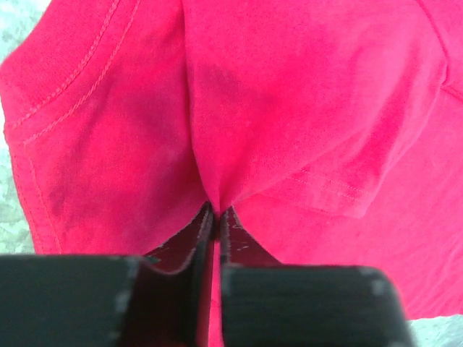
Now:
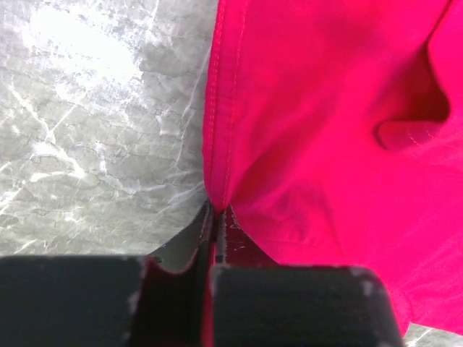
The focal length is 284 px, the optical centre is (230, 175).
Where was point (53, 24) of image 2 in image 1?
out of view
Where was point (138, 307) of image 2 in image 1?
on the gripper
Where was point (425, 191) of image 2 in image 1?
[278, 235]
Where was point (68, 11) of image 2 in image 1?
out of view
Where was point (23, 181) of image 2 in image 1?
out of view
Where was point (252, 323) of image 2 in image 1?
on the gripper
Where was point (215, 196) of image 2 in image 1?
moved
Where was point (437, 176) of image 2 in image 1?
[281, 221]
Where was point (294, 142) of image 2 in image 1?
[146, 236]
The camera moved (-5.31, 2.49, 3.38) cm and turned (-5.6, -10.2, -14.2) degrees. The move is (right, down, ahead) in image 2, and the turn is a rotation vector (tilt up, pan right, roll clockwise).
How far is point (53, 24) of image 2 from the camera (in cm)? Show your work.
Match in image 1: out of view, so can't triangulate
Depth by eye ≈ 9.8 cm
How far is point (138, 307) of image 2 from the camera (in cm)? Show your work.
Match in image 1: it moves with the camera, so can't triangulate
Depth by eye ≈ 3.5 cm
